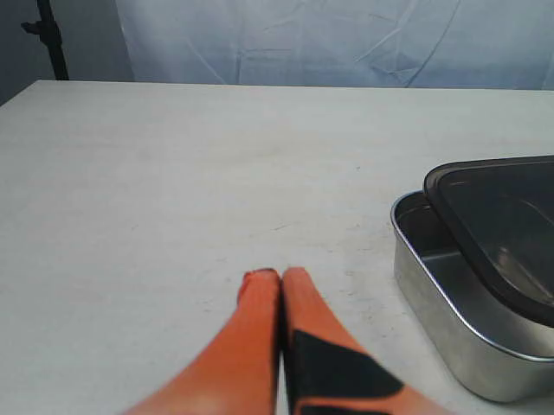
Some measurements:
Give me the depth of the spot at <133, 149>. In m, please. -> Estimated at 0.506 m.
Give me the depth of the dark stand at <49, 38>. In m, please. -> Estimated at 0.669 m.
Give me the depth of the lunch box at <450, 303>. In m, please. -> Estimated at 0.250 m.
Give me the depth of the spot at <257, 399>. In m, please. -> Estimated at 0.061 m.
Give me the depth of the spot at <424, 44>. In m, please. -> Estimated at 0.666 m.
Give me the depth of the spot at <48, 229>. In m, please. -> Estimated at 0.391 m.
